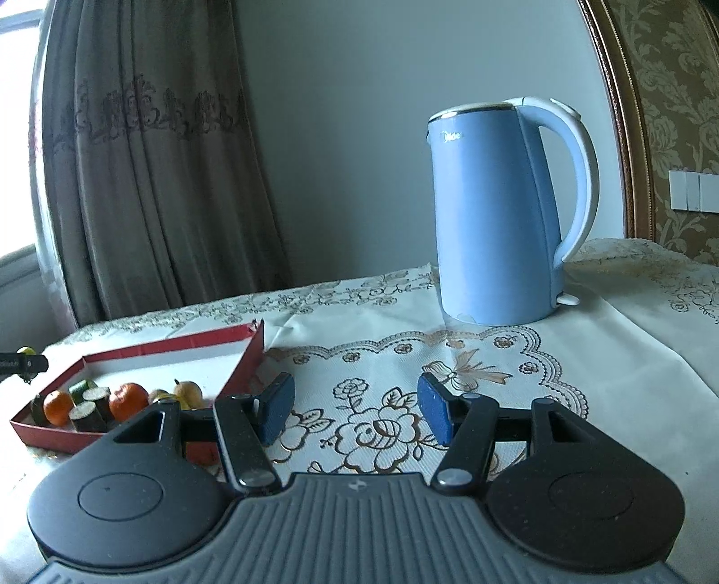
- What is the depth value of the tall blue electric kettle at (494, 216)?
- The camera's distance to the tall blue electric kettle at (494, 216) comes out to 29.8 cm.
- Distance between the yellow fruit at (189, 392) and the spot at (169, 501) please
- Measured point to point, the yellow fruit at (189, 392) and the spot at (169, 501) are 25.9 cm apart.
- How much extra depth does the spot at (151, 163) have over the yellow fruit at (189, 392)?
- The distance from the camera to the spot at (151, 163) exceeds that to the yellow fruit at (189, 392) by 57.3 cm.
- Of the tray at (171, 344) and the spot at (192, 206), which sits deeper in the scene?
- Comparing the spot at (192, 206) and the tray at (171, 344), the more distant object is the spot at (192, 206).
